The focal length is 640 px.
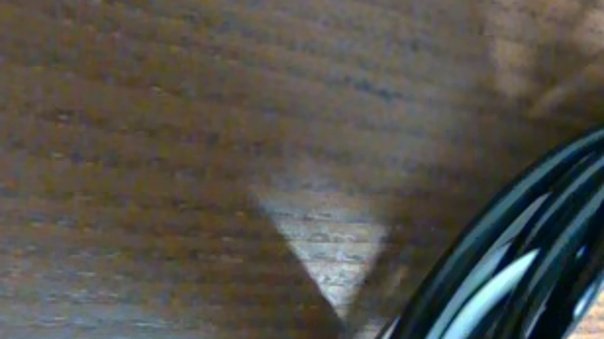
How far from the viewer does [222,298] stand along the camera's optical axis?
0.09m

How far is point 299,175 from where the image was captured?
0.08m

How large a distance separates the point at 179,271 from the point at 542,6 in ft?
0.20

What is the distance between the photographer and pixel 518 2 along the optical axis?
0.275ft

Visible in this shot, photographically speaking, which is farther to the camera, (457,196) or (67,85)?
(457,196)

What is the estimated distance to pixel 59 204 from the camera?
77 millimetres

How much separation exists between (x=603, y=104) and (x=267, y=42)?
2.16 inches

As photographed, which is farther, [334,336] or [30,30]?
[334,336]

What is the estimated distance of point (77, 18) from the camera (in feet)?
0.23

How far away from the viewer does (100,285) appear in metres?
0.08

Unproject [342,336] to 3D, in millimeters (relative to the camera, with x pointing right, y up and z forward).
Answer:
(6, -25, 96)

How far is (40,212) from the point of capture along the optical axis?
77 millimetres

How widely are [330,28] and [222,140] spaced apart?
0.73 inches

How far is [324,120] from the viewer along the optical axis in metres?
0.08

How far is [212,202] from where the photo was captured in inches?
3.24

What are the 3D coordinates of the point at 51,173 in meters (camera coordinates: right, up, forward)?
(-0.026, 0.000, 0.076)

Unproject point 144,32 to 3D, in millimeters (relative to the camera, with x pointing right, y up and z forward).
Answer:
(-16, 15, 73)

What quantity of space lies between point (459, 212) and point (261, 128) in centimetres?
3.4

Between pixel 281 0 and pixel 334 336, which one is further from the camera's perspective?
pixel 334 336

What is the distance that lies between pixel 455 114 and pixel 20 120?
52mm
